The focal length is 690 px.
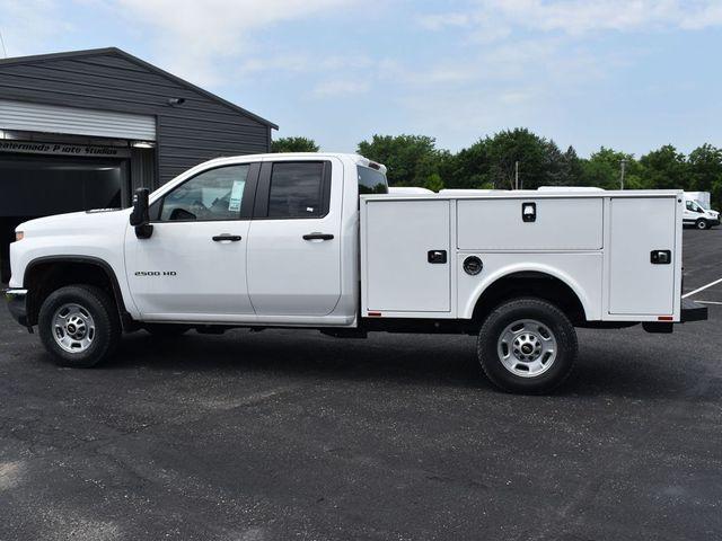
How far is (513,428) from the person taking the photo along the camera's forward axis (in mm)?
4914

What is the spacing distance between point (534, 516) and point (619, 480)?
77cm

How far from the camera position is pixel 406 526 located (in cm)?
339

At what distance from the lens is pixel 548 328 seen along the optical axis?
5.64 metres

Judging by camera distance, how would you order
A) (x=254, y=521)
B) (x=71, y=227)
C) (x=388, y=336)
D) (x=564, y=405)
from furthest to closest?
(x=388, y=336)
(x=71, y=227)
(x=564, y=405)
(x=254, y=521)

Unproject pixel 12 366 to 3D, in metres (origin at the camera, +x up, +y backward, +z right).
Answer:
(-0.95, -6.84, -3.44)

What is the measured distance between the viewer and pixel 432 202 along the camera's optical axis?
573 cm

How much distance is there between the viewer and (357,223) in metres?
6.05

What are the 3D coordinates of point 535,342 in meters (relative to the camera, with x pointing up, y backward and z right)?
(-0.59, -5.73, 1.44)

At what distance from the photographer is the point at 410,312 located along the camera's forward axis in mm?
5926

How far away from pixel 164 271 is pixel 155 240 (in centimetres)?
29

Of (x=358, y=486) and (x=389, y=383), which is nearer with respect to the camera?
(x=358, y=486)

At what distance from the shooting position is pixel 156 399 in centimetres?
568

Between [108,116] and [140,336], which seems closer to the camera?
[140,336]

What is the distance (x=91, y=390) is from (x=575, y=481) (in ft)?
13.3

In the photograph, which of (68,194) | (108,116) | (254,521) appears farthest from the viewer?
(68,194)

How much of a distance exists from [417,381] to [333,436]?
1726mm

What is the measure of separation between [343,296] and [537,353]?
1705 mm

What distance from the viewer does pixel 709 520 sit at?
345 centimetres

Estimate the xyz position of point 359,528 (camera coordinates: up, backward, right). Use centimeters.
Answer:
(-126, -338, -1)

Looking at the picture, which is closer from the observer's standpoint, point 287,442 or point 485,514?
point 485,514

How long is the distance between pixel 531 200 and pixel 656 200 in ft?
3.06

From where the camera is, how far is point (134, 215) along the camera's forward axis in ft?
20.7
